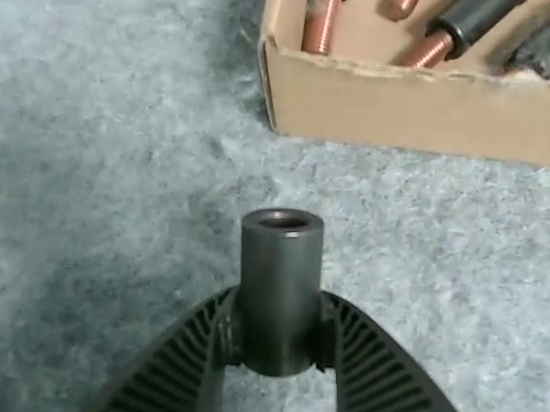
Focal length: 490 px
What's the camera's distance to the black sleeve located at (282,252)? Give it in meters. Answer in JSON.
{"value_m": 0.104}

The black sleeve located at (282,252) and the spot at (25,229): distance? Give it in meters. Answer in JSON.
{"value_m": 0.104}

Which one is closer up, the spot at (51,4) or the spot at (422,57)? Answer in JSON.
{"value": "spot at (422,57)"}

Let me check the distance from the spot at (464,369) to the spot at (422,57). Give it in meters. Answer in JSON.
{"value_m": 0.105}

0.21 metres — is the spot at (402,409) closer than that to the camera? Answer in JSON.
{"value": true}

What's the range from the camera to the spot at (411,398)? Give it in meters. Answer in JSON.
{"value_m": 0.087}

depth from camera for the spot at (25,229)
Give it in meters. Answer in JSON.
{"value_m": 0.167}

